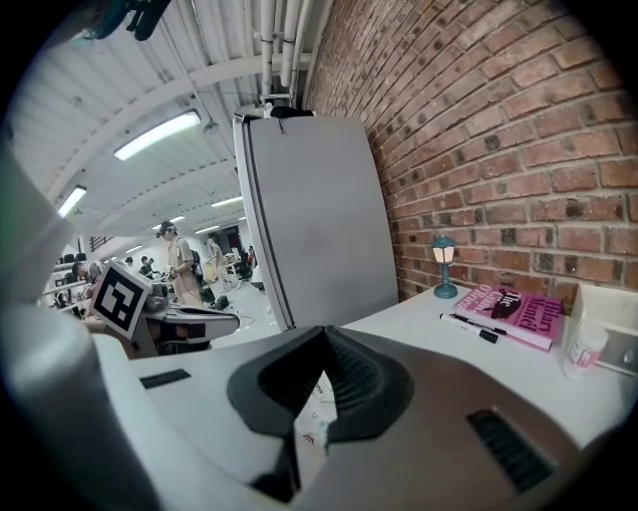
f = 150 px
Prompt: what depth is the spot at (369, 324) at
Response: about 374 mm

Prompt: depth from camera for the spot at (324, 184)
Response: about 530 mm

Prompt: So how far away from us is the spot at (330, 134) in this picture?
Response: about 516 mm

Prompt: Which is nearer in depth, the spot at (215, 223) or the spot at (268, 131)?
Response: the spot at (268, 131)

